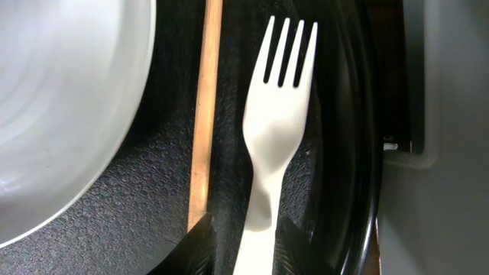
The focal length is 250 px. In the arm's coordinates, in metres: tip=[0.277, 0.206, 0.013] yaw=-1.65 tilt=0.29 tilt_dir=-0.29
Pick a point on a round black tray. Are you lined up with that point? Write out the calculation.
Round black tray: pixel (153, 194)
Going straight down, the gripper lands at: (239, 207)
Error right in the picture ~ -0.039 m
Error up in the picture ~ 0.007 m
Picture right, in the arm's axes = (cos(yaw), sin(yaw)) = (cos(-1.65), sin(-1.65)) = (-0.079, -0.997)
Picture up, in the arm's axes = (-sin(yaw), cos(yaw)) = (0.997, -0.079)
Move = error right * picture right + error up * picture up = -0.039 * (-0.079, -0.997) + 0.007 * (0.997, -0.079) = (0.010, 0.038) m
Target = tip + move = (0.277, 0.206) + (0.010, 0.038) = (0.287, 0.244) m
Distance to move = sqrt(0.010**2 + 0.038**2) = 0.039 m
Lined up (within 0.02 m)? 0.039 >= 0.02, so no
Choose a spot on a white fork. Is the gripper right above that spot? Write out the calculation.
White fork: pixel (279, 114)
Going straight down, the gripper lands at: (239, 207)
Error right in the picture ~ 0.016 m
Error up in the picture ~ 0.042 m
Picture right, in the arm's axes = (cos(yaw), sin(yaw)) = (cos(-1.65), sin(-1.65)) = (-0.079, -0.997)
Picture up, in the arm's axes = (-sin(yaw), cos(yaw)) = (0.997, -0.079)
Move = error right * picture right + error up * picture up = 0.016 * (-0.079, -0.997) + 0.042 * (0.997, -0.079) = (0.041, -0.019) m
Target = tip + move = (0.277, 0.206) + (0.041, -0.019) = (0.318, 0.187) m
Distance to move = sqrt(0.041**2 + (-0.019)**2) = 0.045 m
Lined up (within 0.02 m)? 0.045 >= 0.02, so no
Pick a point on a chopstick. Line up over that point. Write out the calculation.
Chopstick: pixel (204, 114)
Going straight down, the gripper lands at: (239, 207)
Error right in the picture ~ -0.014 m
Error up in the picture ~ 0.043 m
Picture right, in the arm's axes = (cos(yaw), sin(yaw)) = (cos(-1.65), sin(-1.65)) = (-0.079, -0.997)
Picture up, in the arm's axes = (-sin(yaw), cos(yaw)) = (0.997, -0.079)
Move = error right * picture right + error up * picture up = -0.014 * (-0.079, -0.997) + 0.043 * (0.997, -0.079) = (0.044, 0.011) m
Target = tip + move = (0.277, 0.206) + (0.044, 0.011) = (0.321, 0.217) m
Distance to move = sqrt(0.044**2 + 0.011**2) = 0.045 m
Lined up before the move (within 0.02 m)? 0.045 >= 0.02, so no
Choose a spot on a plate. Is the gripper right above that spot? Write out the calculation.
Plate: pixel (62, 99)
Going straight down, the gripper lands at: (239, 207)
Error right in the picture ~ -0.072 m
Error up in the picture ~ 0.048 m
Picture right, in the arm's axes = (cos(yaw), sin(yaw)) = (cos(-1.65), sin(-1.65)) = (-0.079, -0.997)
Picture up, in the arm's axes = (-sin(yaw), cos(yaw)) = (0.997, -0.079)
Move = error right * picture right + error up * picture up = -0.072 * (-0.079, -0.997) + 0.048 * (0.997, -0.079) = (0.054, 0.068) m
Target = tip + move = (0.277, 0.206) + (0.054, 0.068) = (0.331, 0.274) m
Distance to move = sqrt(0.054**2 + 0.068**2) = 0.087 m
Lined up (within 0.02 m)? 0.087 >= 0.02, so no
